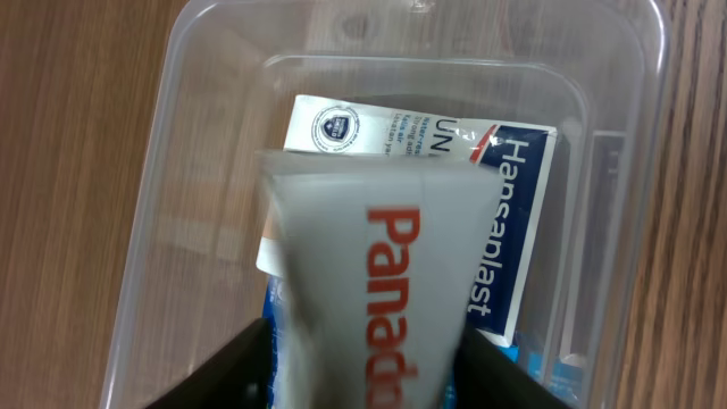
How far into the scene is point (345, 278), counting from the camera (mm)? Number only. 78
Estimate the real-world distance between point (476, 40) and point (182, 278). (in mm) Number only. 222
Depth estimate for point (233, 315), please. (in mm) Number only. 221
